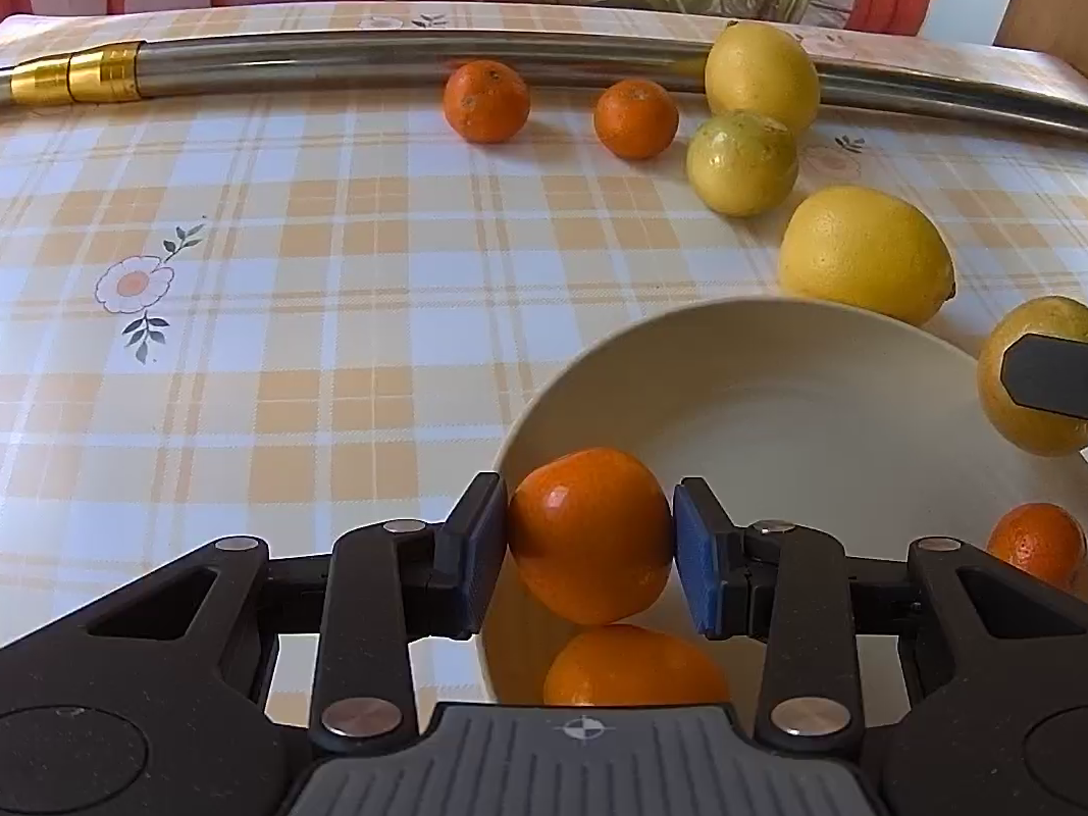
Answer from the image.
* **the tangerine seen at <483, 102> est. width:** 3.7 centimetres
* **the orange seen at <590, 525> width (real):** 3.0 centimetres
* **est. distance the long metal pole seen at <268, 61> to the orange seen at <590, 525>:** 29.5 centimetres
